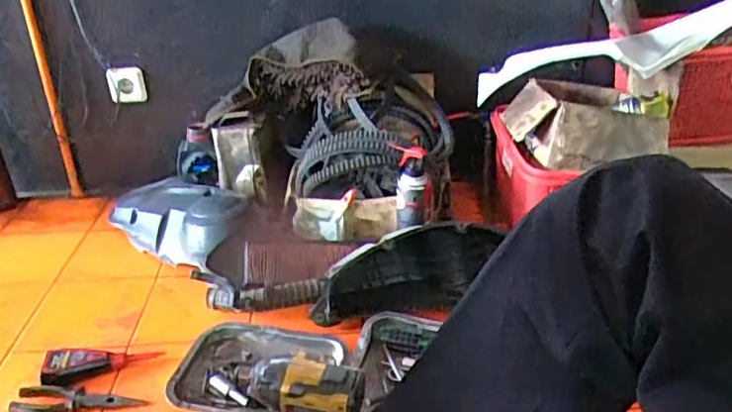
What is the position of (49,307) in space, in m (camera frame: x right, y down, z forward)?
(-0.611, 0.196, 1.155)

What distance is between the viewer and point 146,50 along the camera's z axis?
1.477m

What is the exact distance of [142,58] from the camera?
1480mm

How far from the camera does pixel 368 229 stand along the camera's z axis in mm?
1248

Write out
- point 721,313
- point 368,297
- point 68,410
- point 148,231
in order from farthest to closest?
point 148,231
point 368,297
point 68,410
point 721,313

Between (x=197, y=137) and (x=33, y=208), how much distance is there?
1.483ft

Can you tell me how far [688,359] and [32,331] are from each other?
3.737ft

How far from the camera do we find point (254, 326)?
3.386ft

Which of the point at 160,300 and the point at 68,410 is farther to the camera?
the point at 160,300

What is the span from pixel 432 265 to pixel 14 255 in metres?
0.911

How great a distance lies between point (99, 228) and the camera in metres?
1.382

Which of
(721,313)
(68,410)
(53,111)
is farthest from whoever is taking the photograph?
(53,111)

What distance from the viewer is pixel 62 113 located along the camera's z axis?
1.516 m

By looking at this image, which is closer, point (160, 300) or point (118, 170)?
point (160, 300)

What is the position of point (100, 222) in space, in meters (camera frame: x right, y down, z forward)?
(-0.629, 0.039, 1.417)

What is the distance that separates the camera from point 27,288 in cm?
114.1

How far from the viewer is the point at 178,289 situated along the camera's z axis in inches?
47.18

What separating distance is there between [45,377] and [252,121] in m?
0.680

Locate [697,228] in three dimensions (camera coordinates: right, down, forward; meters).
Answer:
(0.211, 0.014, 0.379)

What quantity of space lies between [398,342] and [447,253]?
20.0 cm

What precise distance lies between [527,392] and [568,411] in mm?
32

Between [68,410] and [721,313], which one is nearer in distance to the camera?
[721,313]

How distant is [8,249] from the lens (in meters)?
1.292
